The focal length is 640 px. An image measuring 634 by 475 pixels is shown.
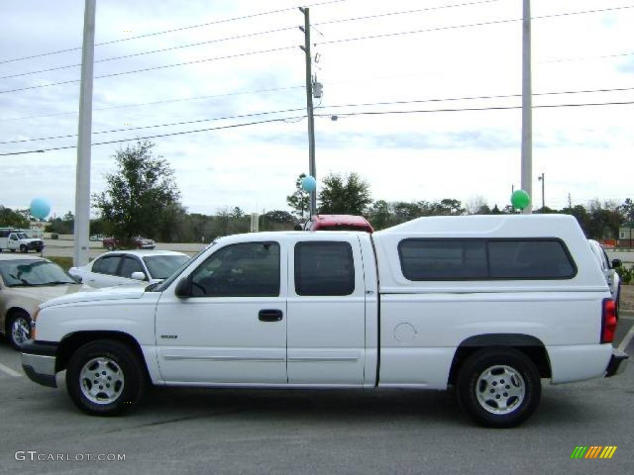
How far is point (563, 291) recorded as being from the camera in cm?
573

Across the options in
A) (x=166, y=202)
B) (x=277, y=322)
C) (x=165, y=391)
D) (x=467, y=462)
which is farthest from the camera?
(x=166, y=202)

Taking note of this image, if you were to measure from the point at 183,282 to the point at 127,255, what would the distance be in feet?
22.7

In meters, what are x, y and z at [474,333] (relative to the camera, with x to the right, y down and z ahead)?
(1.40, 0.86, 5.67)

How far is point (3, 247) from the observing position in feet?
165

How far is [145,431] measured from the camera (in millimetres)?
5660

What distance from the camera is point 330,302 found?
18.8 feet

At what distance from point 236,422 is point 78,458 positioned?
1508 mm

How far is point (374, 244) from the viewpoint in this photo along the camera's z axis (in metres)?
6.00

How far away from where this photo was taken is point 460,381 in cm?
573

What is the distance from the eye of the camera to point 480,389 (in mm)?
5754

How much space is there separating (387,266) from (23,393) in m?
4.35

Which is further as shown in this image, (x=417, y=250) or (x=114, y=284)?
(x=114, y=284)

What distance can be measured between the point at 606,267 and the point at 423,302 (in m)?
7.66

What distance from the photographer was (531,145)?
1666 centimetres

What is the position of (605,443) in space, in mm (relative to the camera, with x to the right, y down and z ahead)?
(2428, 1736, 5352)

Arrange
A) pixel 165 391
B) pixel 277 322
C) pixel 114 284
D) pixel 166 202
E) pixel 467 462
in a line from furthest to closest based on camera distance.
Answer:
pixel 166 202, pixel 114 284, pixel 165 391, pixel 277 322, pixel 467 462

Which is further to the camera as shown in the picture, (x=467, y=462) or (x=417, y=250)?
(x=417, y=250)

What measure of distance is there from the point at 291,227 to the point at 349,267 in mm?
33999

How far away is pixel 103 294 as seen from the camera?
6.15m

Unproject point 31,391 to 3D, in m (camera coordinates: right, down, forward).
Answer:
(-3.22, 1.73, 7.18)

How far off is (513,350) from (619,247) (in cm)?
7610

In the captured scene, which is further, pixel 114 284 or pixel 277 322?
pixel 114 284
